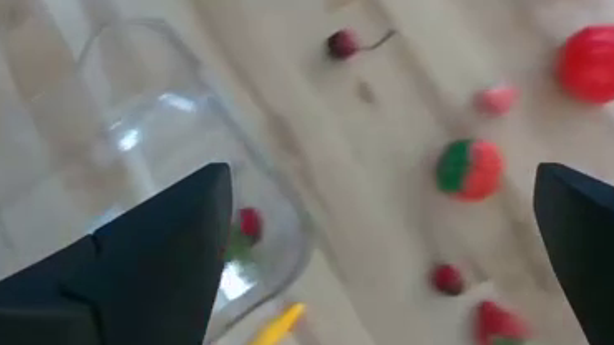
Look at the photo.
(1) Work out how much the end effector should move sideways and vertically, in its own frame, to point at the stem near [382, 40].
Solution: Shift 1.6 centimetres right and 5.1 centimetres down.
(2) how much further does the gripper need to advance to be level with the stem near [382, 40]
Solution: It's 30.4 centimetres.
